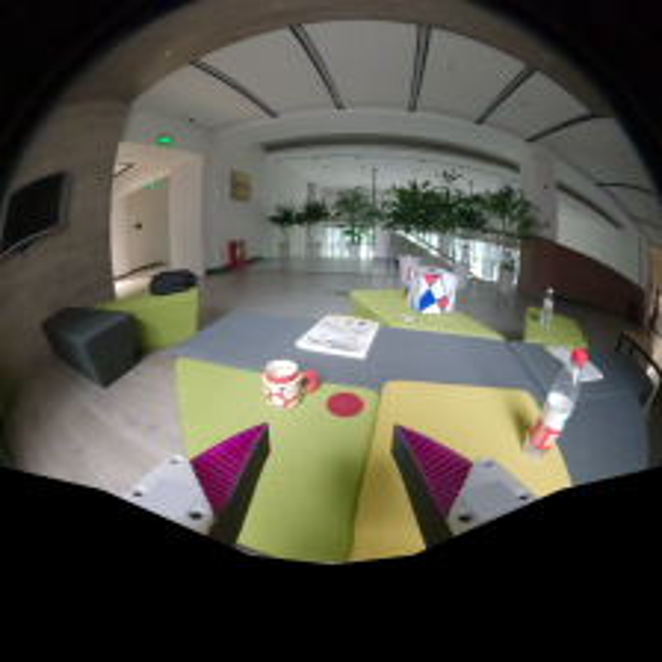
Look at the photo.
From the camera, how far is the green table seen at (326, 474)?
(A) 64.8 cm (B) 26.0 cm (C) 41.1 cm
C
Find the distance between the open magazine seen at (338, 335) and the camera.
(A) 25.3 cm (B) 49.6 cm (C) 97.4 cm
C
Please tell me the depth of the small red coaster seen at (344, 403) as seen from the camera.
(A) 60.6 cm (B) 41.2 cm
A
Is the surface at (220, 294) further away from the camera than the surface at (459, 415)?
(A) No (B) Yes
B
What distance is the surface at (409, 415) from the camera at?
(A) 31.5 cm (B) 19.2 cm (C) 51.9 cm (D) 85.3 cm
C
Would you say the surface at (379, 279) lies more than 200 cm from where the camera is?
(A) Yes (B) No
A
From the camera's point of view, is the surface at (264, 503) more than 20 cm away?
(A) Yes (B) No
A
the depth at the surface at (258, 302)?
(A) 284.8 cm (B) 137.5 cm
A
